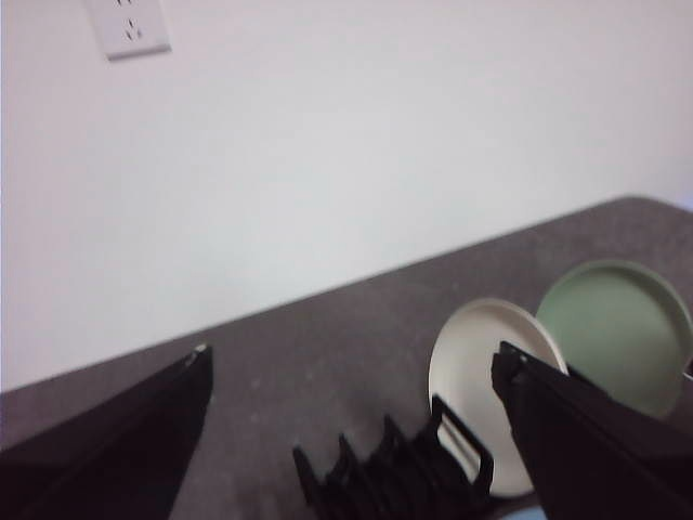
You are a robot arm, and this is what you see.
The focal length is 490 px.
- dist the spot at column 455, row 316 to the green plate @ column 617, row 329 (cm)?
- 19.4 centimetres
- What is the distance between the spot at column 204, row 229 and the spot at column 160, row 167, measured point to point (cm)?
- roughly 11.9 centimetres
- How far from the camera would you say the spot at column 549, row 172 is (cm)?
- The spot at column 549, row 172 sits about 103.1 centimetres away.
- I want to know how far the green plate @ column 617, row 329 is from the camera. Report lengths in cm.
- 58.2 centimetres from the camera.
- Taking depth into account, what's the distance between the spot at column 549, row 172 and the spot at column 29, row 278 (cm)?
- 96.7 centimetres or so.
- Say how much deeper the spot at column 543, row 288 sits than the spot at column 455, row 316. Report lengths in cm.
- Roughly 28.4 centimetres farther from the camera.
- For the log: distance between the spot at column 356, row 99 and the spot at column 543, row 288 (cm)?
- Close to 45.3 centimetres.
